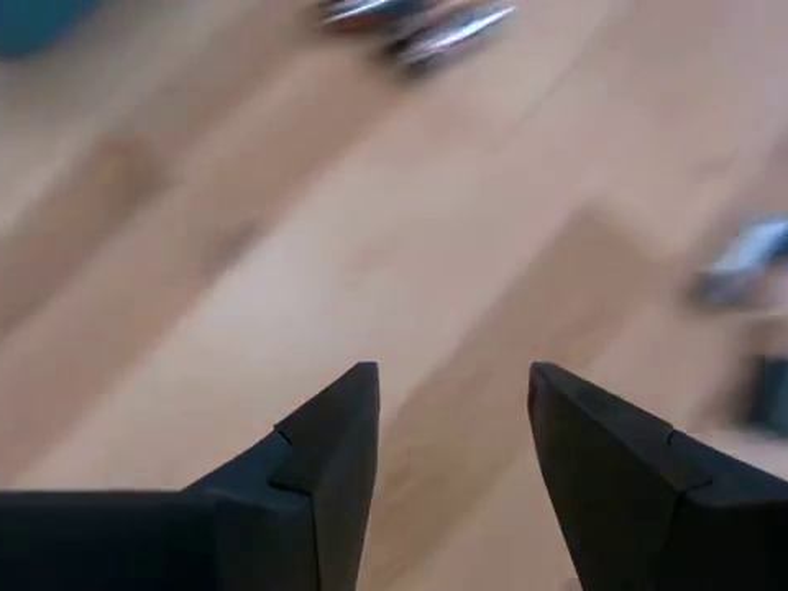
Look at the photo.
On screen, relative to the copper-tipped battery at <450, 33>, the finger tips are lower.
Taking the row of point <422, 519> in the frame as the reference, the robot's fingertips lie above it.
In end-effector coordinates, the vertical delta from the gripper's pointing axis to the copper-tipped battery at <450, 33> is 86 millimeters up.
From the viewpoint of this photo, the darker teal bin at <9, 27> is 204 millimeters away.
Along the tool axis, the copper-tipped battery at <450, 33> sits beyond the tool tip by 152 millimeters.
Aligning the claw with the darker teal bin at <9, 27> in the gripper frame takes 163 millimeters to the left and 86 millimeters up.
